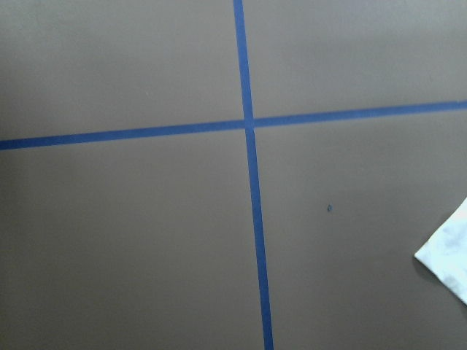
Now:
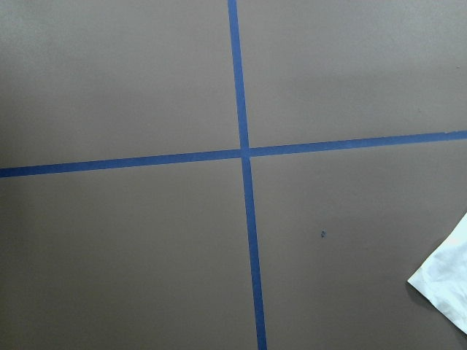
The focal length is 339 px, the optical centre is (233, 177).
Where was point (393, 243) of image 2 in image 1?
[401, 216]
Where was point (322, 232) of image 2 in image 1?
[329, 206]
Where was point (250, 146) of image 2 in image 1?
[254, 116]
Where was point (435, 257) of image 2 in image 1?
[442, 230]
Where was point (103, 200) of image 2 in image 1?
[100, 173]
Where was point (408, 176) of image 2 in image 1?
[418, 147]
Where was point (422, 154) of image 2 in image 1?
[434, 125]
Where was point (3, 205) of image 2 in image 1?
out of view
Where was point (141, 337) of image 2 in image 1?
[143, 313]
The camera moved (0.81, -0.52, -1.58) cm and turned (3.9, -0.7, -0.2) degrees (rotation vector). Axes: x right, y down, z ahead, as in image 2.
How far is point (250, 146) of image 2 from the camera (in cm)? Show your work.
In image 1: (254, 116)
Lens distortion: small
Without the rotation = (254, 116) rotated by (-3.9, 0.7, 0.2) degrees = (258, 140)
Disparity in x = 258 - 250 = 8 px, too small to triangulate
Depth by eye ≈ 38.4 cm
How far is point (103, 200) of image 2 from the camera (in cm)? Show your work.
In image 1: (100, 173)
Lens distortion: small
Without the rotation = (100, 173) rotated by (-3.9, 0.7, 0.2) degrees = (105, 196)
Disparity in y = 196 - 200 = -4 px, too small to triangulate
Depth by eye ≈ 37.8 cm
